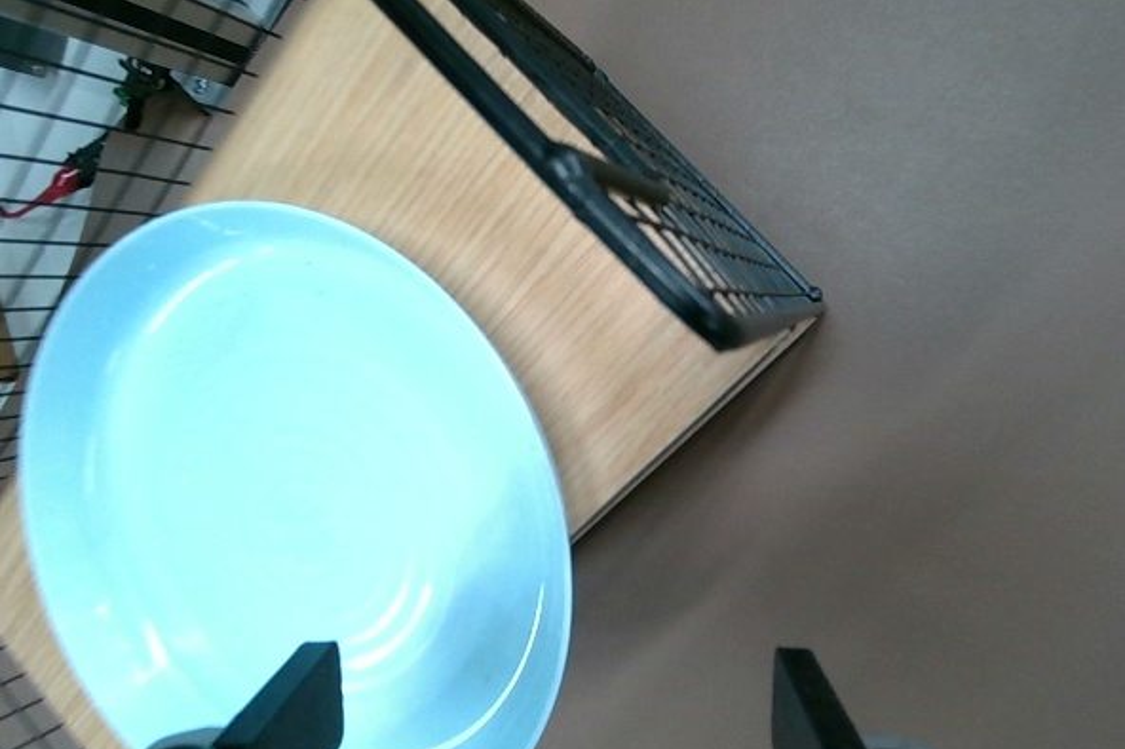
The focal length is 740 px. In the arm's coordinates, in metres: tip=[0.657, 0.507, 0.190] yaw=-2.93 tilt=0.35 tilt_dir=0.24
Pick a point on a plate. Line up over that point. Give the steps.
Plate: at (280, 449)
Going straight down, the gripper lands at: (726, 475)
Gap right in the image ~ -0.106 m
Gap up in the image ~ 0.037 m
Image right, in the arm's axes = (cos(yaw), sin(yaw)) = (cos(-2.93), sin(-2.93)) = (-0.978, -0.210)
Image up, in the arm's axes = (-sin(yaw), cos(yaw)) = (0.210, -0.978)
Move = gap right * image right + gap up * image up = -0.106 * (-0.978, -0.210) + 0.037 * (0.210, -0.978) = (0.111, -0.014) m
New position = tip + move = (0.657, 0.507) + (0.111, -0.014) = (0.768, 0.493) m
Length of the move = sqrt(0.111**2 + (-0.014)**2) = 0.112 m
Lined up to begin with (within 0.02 m)? 0.112 >= 0.02, so no
